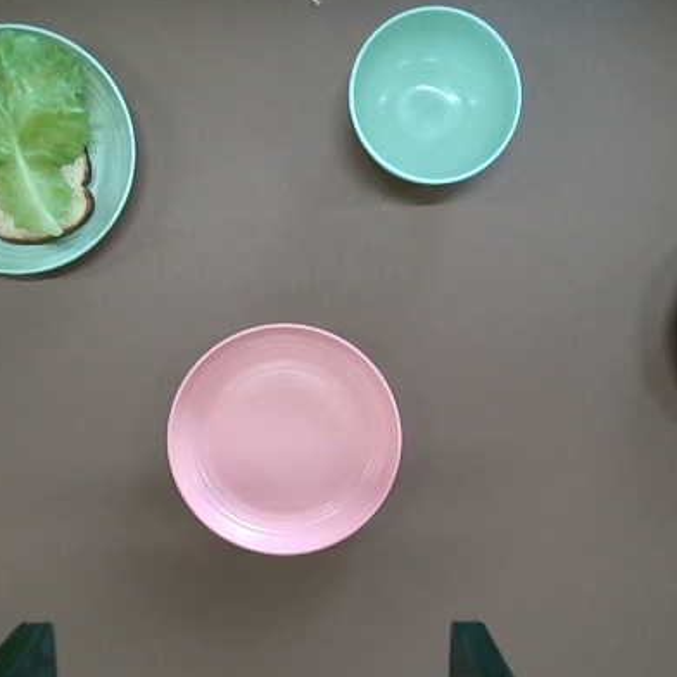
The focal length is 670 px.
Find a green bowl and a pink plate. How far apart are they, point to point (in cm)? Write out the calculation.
Green bowl: at (436, 83), depth ≈ 55.0 cm
Pink plate: at (285, 441), depth ≈ 58.9 cm
Gap in the image plane ≈ 32.3 cm
Depth gap = 58.9 - 55.0 = 3.9 cm
Total distance = sqrt(gap in the image plane^2 + depth gap^2) = sqrt(32.3^2 + 3.9^2) = 32.5 cm
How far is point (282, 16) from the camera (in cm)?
55.9
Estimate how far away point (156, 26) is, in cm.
55.9
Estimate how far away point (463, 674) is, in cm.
13.5
